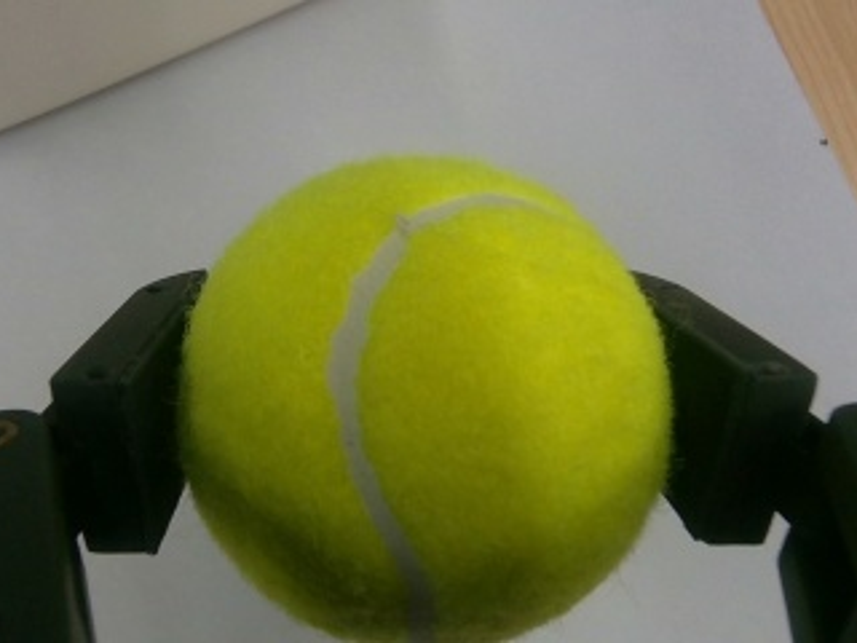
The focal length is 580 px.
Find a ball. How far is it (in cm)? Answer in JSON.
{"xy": [424, 408], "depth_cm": 6.4}
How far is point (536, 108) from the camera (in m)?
0.249
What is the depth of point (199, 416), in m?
0.076
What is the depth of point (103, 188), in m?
0.243
